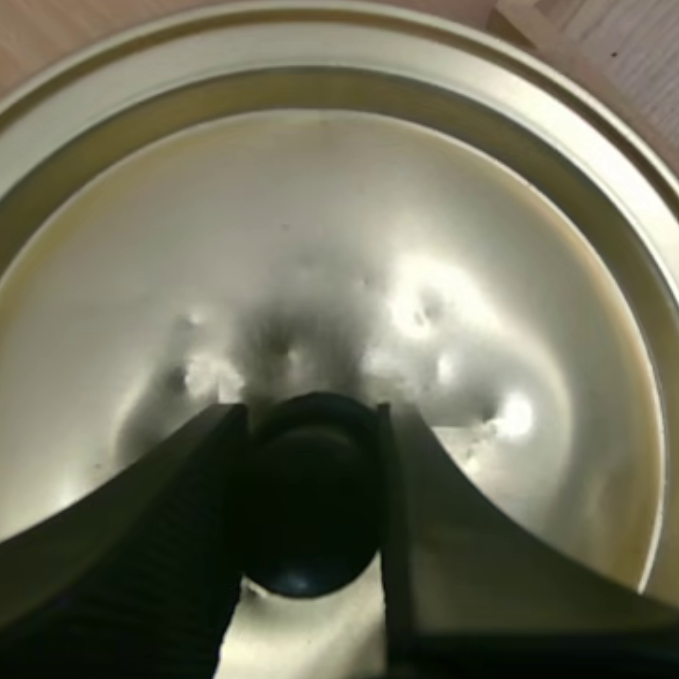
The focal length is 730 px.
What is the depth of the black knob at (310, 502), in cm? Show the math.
Real span ≈ 3.4 cm
Edge pixels: (310, 395), (310, 597)
Apparent span = 597 − 395 = 202 px
Distance = focal length × real span ÷ apparent span = 730 × 3.4 ÷ 202 = 12.3 cm
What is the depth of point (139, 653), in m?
0.082
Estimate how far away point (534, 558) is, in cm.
7.2
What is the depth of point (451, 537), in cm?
7.6
